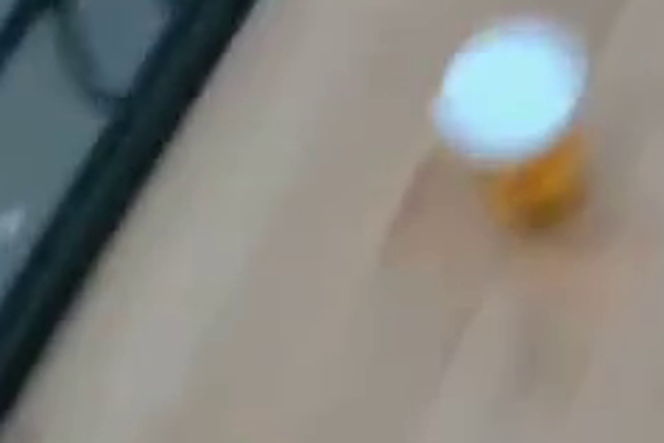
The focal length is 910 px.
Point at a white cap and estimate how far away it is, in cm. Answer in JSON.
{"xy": [517, 68], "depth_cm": 27.9}
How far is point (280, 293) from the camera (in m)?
0.351
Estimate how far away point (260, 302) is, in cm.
35.2
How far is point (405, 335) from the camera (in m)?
0.332
